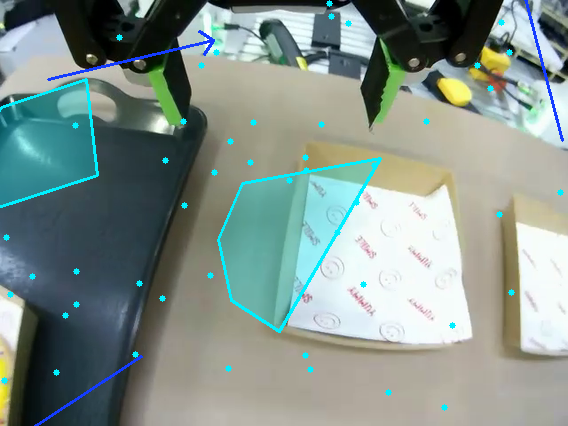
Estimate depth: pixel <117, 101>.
Roughly 27.0 centimeters from the viewpoint.
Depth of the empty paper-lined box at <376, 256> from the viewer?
Estimated at 23.9 centimeters.
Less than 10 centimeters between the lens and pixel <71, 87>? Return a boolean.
False
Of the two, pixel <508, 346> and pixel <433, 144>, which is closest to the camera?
Going with pixel <508, 346>.
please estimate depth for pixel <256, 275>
Looks like 22.8 centimeters.
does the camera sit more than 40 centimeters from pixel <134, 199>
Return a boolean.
False
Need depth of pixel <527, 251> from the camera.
Somewhere near 25.3 centimeters.
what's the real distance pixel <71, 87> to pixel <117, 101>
Somewhere around 6.5 centimeters.
